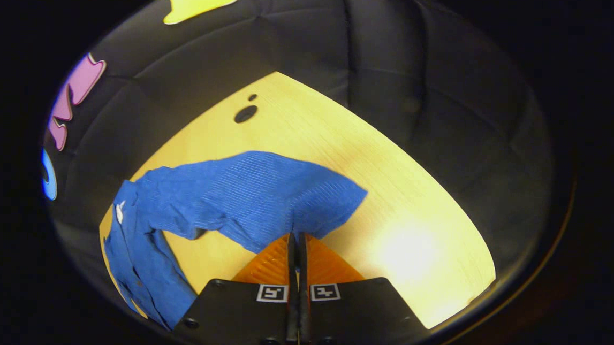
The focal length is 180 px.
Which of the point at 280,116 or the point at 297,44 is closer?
the point at 280,116

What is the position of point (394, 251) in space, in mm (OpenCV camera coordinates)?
(94, 94, 147)

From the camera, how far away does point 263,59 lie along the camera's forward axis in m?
0.372

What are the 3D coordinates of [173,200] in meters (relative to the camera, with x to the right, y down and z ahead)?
(-0.239, 0.058, 0.237)

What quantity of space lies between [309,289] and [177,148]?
1.487 feet

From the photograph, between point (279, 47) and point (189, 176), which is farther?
point (279, 47)

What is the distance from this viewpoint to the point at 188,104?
348 millimetres

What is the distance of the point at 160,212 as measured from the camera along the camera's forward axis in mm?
226

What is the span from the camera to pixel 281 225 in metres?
0.185

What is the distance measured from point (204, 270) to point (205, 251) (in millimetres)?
35

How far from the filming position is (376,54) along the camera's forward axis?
0.425 metres

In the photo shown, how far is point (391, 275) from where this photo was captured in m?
0.133

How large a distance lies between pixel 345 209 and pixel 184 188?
0.874ft

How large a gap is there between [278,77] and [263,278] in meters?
0.495

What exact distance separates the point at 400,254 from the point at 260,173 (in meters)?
0.210

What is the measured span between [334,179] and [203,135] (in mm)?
324

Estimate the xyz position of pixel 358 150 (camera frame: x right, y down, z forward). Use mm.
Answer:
(71, -34, 224)

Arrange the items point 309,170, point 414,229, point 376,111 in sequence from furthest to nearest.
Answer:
point 376,111 > point 309,170 > point 414,229

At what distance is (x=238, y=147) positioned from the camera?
283 mm

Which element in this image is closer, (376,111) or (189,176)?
(189,176)

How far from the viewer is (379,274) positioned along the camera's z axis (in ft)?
0.451

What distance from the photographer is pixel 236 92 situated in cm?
41.3

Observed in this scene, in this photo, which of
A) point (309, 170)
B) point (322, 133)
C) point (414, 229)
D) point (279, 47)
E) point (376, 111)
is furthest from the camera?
point (376, 111)
